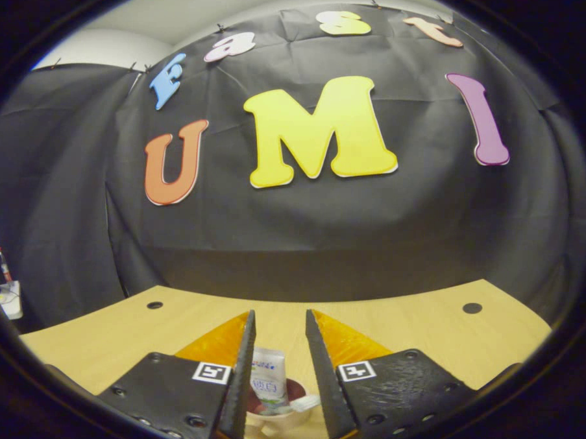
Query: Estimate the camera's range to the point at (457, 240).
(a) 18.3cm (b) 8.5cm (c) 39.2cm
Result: c
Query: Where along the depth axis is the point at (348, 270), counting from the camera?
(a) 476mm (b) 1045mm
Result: a
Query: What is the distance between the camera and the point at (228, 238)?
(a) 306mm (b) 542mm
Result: b
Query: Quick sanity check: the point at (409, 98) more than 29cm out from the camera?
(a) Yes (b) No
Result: a
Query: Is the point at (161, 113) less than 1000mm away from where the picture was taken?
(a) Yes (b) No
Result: a
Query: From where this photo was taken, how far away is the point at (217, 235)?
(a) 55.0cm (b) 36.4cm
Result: a
